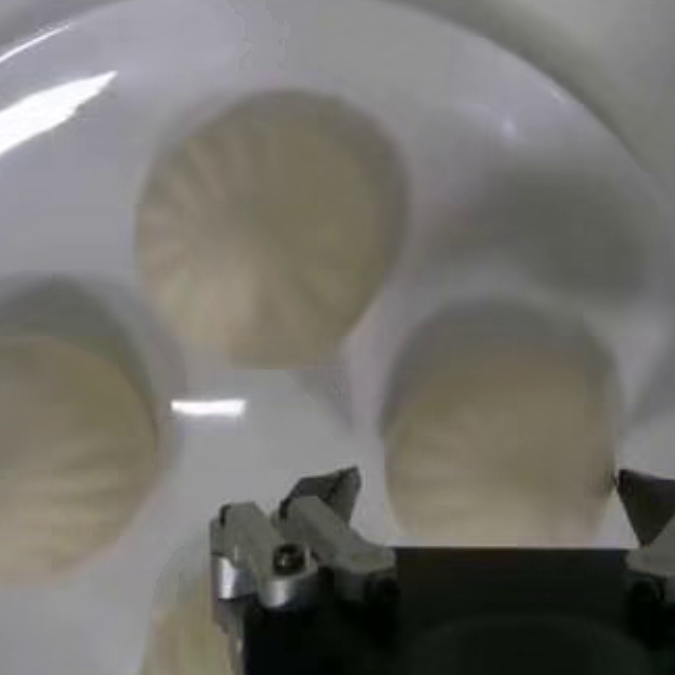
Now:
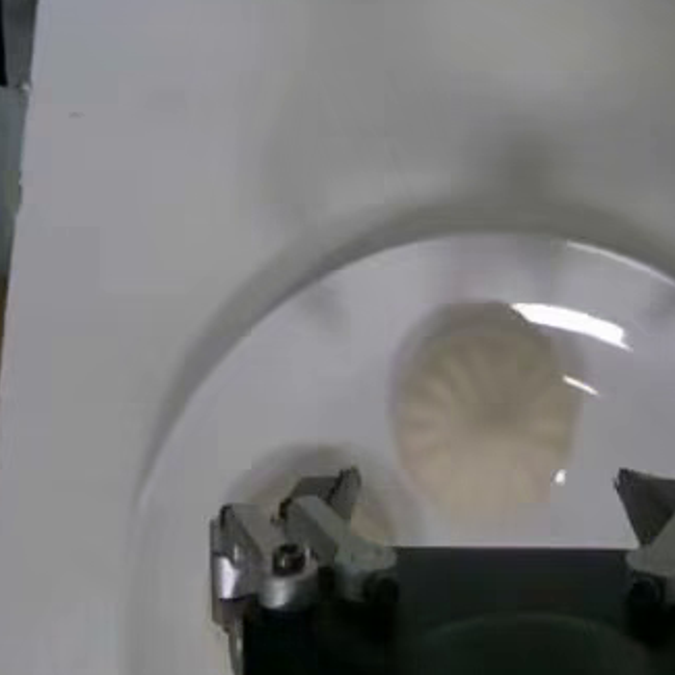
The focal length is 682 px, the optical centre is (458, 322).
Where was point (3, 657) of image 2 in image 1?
out of view
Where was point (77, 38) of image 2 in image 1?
out of view
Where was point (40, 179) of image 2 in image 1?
out of view
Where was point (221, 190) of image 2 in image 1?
out of view
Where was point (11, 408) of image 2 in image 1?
out of view
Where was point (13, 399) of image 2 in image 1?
out of view
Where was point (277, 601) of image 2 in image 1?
on the gripper
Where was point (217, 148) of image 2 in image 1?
out of view
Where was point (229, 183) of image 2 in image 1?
out of view
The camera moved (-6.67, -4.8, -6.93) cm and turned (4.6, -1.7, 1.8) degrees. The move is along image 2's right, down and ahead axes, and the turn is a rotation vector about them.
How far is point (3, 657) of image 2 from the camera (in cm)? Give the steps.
Same point in image 1: out of view, so can't triangulate
Depth ≈ 29.7 cm
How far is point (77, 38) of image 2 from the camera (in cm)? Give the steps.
Same point in image 1: out of view, so can't triangulate
Depth ≈ 29.9 cm
